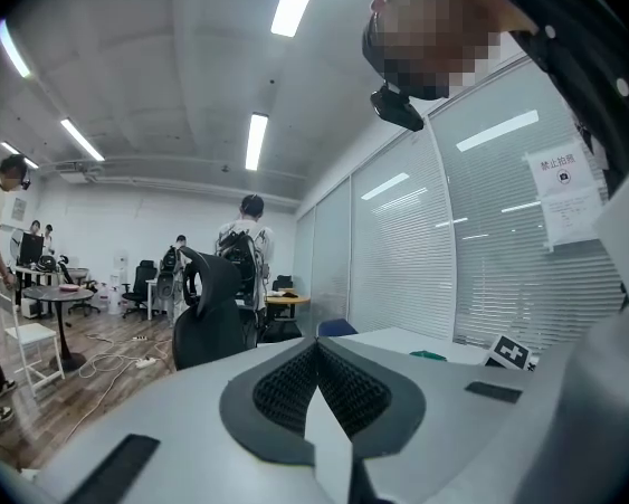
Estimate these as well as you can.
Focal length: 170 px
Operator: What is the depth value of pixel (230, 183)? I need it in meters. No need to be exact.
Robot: 3.56 meters
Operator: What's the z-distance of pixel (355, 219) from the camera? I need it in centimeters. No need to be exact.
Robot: 186 centimeters
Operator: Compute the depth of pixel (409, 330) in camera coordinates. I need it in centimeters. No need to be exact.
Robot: 107 centimeters
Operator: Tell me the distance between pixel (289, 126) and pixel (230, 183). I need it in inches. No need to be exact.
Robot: 75 inches
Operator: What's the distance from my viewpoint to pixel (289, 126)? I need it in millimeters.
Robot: 2576 millimeters
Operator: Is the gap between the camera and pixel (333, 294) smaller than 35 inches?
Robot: no
